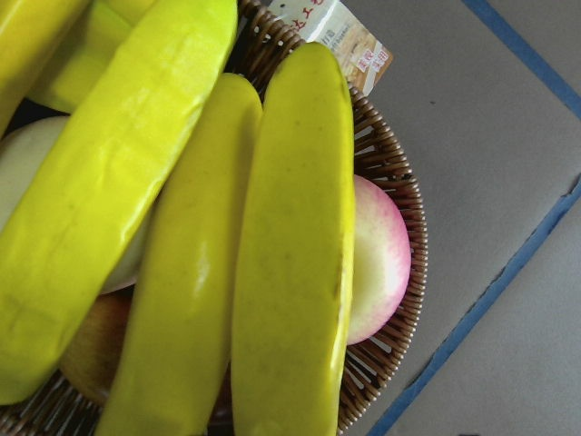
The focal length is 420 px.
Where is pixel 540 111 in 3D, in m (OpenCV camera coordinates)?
(0.152, -0.064, 0.256)

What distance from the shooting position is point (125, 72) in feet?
0.433

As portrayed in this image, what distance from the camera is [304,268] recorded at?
11.6 cm

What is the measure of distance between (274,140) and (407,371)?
20.3 centimetres

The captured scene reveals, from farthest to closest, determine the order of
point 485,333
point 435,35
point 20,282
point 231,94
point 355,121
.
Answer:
point 485,333
point 435,35
point 355,121
point 231,94
point 20,282

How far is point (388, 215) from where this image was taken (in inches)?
6.91

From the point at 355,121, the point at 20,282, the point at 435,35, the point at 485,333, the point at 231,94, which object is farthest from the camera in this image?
the point at 485,333

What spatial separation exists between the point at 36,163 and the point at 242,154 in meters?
0.076

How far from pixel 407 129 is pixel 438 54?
4.6cm

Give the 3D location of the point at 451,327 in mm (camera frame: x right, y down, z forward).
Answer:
(102, 71, 267)

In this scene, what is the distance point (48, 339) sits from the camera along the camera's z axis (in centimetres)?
12.9

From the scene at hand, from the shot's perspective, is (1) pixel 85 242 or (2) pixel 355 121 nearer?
(1) pixel 85 242

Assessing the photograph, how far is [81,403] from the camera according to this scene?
0.204 meters

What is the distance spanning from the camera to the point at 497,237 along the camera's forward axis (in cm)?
26.3

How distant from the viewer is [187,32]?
14.0 cm

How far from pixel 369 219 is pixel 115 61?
0.106m

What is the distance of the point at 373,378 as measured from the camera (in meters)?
0.221

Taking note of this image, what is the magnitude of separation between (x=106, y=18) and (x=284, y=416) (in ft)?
0.500

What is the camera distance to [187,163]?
0.143 meters

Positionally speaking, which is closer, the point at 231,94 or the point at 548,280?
the point at 231,94

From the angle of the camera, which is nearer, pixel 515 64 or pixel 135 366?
pixel 135 366

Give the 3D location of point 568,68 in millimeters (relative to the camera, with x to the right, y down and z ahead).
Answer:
(169, -90, 255)
